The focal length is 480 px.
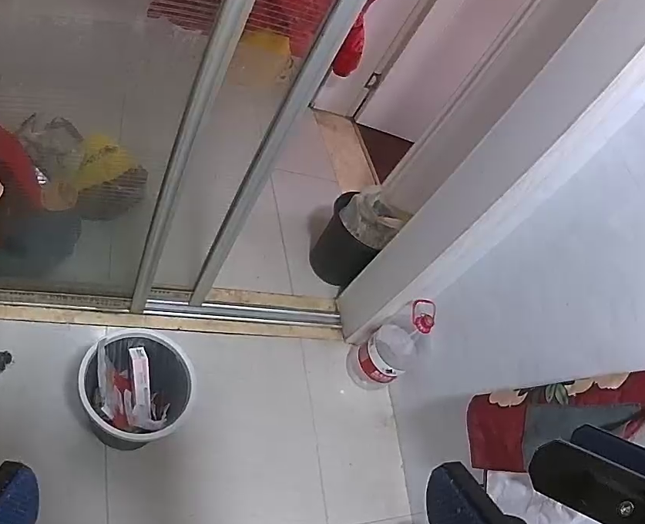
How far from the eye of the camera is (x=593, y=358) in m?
0.909

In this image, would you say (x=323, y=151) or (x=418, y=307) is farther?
(x=323, y=151)

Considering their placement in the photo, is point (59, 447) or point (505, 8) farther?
point (505, 8)

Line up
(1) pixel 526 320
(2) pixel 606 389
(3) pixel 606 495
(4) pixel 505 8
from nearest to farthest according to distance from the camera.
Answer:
(3) pixel 606 495, (2) pixel 606 389, (1) pixel 526 320, (4) pixel 505 8

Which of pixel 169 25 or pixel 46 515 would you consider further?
pixel 46 515

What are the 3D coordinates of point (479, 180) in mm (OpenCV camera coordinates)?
(393, -206, 1116)

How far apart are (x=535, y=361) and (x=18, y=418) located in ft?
4.201

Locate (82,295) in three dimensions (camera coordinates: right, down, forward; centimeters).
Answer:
(-66.0, 8.2, 118.3)

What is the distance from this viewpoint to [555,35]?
1051 millimetres

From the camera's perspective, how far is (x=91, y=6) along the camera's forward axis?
566 mm

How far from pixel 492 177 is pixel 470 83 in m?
0.449

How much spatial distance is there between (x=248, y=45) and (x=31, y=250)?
28.19 inches

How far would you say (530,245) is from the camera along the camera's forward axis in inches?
43.87

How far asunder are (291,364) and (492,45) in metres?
1.169

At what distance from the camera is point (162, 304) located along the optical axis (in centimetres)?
130.5

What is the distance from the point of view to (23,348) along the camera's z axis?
103.9 cm

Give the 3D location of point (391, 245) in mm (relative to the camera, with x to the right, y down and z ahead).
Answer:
(206, -52, 1406)

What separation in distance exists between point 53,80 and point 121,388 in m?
0.669

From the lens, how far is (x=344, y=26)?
0.720m

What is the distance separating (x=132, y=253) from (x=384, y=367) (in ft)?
2.592

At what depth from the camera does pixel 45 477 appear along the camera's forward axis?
888 millimetres

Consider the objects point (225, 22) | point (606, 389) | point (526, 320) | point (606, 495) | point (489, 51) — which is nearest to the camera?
point (606, 495)

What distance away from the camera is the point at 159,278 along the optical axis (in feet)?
4.064
